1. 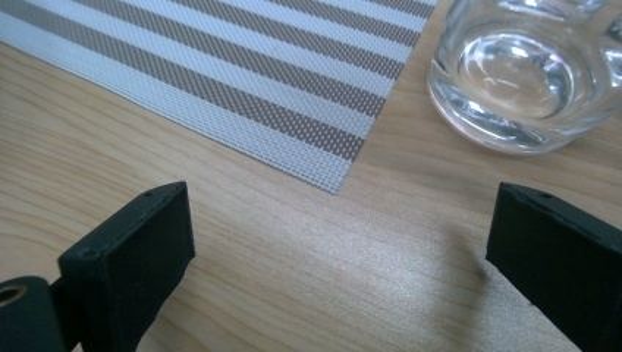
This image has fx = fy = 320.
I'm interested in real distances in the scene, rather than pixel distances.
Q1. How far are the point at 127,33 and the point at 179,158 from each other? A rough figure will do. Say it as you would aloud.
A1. eight centimetres

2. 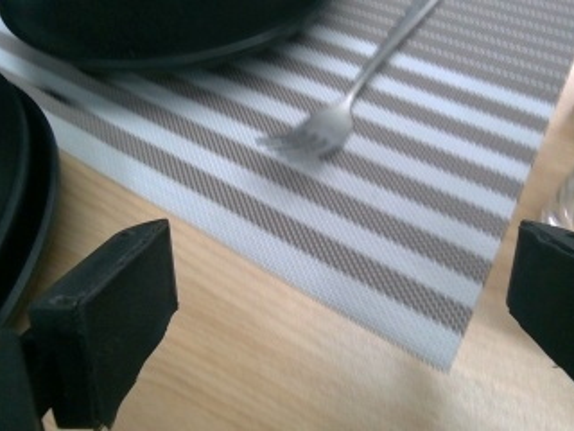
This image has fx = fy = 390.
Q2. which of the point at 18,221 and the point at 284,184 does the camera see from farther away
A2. the point at 284,184

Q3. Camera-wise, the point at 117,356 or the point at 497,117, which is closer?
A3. the point at 117,356

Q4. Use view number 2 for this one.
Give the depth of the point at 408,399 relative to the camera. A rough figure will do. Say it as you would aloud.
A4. thirteen centimetres

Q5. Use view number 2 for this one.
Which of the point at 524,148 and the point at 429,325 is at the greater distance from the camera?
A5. the point at 524,148

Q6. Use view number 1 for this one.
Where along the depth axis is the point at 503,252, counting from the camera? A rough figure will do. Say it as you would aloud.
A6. eight centimetres

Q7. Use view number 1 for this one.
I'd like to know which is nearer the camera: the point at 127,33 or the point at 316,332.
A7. the point at 316,332

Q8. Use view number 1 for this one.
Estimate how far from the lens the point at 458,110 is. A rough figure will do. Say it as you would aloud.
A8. twelve centimetres

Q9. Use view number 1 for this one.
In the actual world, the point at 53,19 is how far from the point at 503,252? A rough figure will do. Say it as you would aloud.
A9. twenty-one centimetres

